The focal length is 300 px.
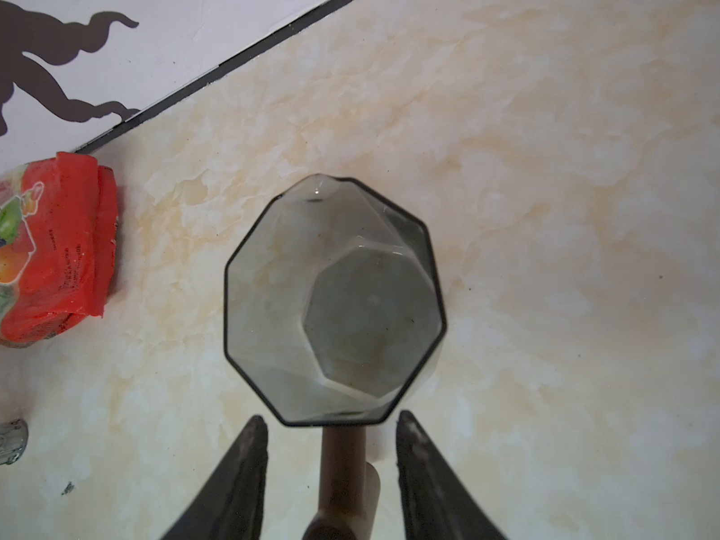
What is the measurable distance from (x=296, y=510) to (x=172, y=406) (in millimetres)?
111

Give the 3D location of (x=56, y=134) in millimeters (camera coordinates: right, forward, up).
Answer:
(-345, 302, 144)

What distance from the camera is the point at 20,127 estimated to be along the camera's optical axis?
11.24 inches

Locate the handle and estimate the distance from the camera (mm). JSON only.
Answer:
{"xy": [342, 467], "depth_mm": 108}

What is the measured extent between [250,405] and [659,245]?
0.817ft

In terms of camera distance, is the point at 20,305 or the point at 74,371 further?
the point at 74,371

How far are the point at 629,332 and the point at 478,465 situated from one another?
0.099m

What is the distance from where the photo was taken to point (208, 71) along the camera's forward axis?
30.1cm

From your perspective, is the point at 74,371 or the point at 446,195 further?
the point at 74,371

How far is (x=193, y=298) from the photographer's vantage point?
0.743 ft

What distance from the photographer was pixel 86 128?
1.003 ft

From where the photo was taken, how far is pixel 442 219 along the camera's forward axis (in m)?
0.200

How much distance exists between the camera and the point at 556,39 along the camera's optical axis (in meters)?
0.209

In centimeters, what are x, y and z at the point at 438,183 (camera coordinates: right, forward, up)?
(5.1, 20.5, 5.4)

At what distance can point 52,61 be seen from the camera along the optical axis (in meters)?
0.251

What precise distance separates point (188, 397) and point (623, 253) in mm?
282

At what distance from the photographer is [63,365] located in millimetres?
240

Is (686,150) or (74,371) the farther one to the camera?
(74,371)
